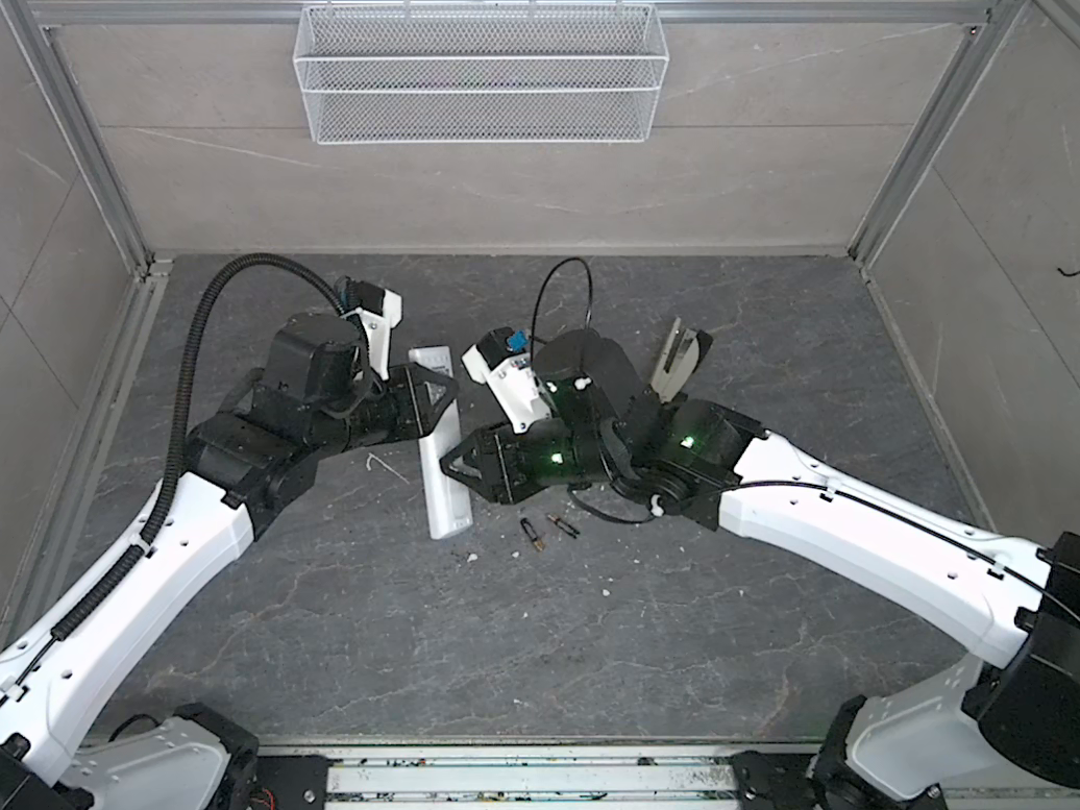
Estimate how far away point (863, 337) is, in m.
1.132
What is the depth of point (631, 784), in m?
0.764
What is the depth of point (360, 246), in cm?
126.0
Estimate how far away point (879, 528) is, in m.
0.475
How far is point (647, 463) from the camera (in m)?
0.545
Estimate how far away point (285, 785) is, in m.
0.752
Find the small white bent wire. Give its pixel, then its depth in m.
(371, 456), 0.999 m
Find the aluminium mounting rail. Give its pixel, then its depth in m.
(439, 803), 0.760 m
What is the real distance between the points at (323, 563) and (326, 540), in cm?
2.9
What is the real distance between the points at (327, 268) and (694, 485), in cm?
81.3
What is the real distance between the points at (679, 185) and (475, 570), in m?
0.652
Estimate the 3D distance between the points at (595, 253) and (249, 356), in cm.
56.5
